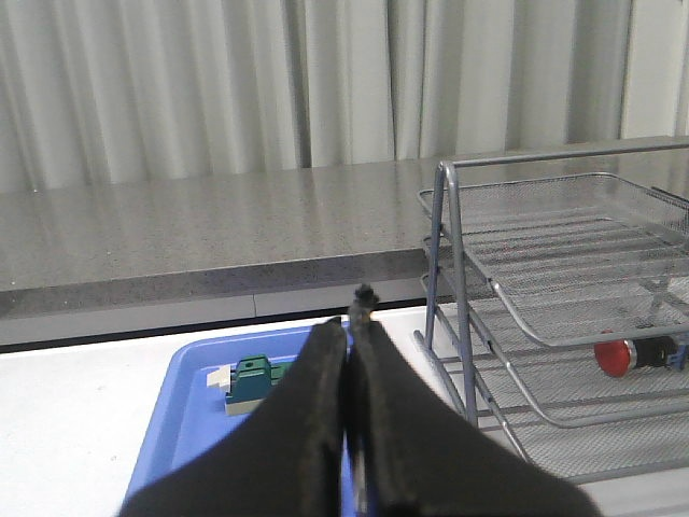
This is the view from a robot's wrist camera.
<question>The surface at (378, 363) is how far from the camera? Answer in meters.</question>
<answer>about 0.10 m</answer>
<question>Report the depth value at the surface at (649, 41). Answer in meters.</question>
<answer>about 1.32 m</answer>
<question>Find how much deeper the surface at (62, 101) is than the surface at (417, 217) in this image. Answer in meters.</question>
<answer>about 0.37 m</answer>
